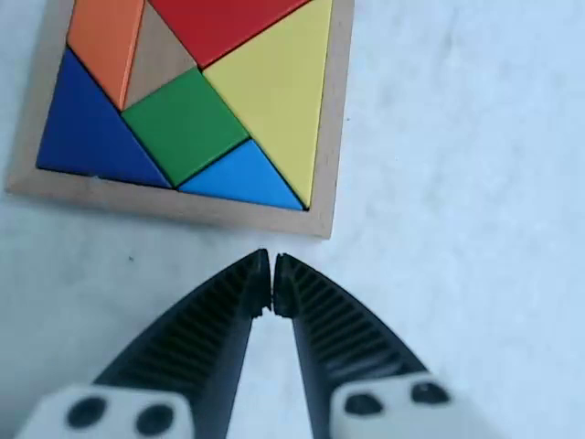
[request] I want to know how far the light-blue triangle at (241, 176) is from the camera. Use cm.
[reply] That's 16 cm.
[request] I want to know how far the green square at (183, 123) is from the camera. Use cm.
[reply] Somewhere near 16 cm.
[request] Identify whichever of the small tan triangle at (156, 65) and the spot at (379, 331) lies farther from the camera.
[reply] The small tan triangle at (156, 65), it's more distant.
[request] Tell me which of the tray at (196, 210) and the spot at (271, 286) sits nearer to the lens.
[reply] I'd say the spot at (271, 286).
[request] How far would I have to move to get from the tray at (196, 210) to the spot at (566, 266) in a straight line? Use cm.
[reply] ~15 cm
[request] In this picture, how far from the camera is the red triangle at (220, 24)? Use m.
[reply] 0.17 m.
